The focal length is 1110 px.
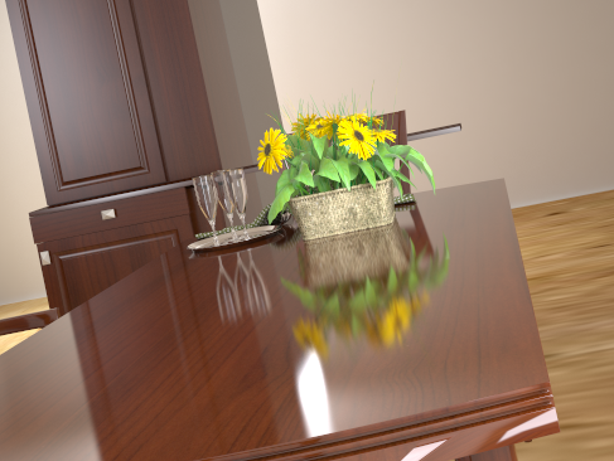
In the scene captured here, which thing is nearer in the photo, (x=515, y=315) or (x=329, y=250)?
(x=515, y=315)

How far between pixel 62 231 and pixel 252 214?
0.83m

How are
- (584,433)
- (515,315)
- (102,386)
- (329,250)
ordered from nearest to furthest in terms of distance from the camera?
1. (515,315)
2. (102,386)
3. (329,250)
4. (584,433)

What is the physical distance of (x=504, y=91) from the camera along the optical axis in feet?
24.4

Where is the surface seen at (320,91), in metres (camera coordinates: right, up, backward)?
(0.10, 0.96, -7.63)

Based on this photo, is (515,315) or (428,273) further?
(428,273)

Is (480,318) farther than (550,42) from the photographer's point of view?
No

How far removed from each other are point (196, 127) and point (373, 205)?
7.83 feet

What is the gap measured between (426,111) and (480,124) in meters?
0.37

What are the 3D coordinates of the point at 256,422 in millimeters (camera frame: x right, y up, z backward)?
(-43, -164, -996)

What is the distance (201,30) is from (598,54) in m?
3.75

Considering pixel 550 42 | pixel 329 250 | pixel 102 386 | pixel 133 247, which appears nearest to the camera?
pixel 102 386

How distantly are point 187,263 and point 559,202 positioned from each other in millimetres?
5543

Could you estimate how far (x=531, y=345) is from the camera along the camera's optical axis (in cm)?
105

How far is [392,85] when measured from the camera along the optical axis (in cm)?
755

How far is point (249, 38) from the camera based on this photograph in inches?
211

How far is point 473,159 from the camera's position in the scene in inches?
297

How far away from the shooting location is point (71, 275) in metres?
4.34

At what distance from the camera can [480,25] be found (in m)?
7.40

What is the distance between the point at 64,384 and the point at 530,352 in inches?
22.1

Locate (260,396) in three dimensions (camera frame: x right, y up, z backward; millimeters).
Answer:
(-44, -154, -1080)

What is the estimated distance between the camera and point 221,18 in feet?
15.8

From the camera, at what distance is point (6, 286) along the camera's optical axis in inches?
323
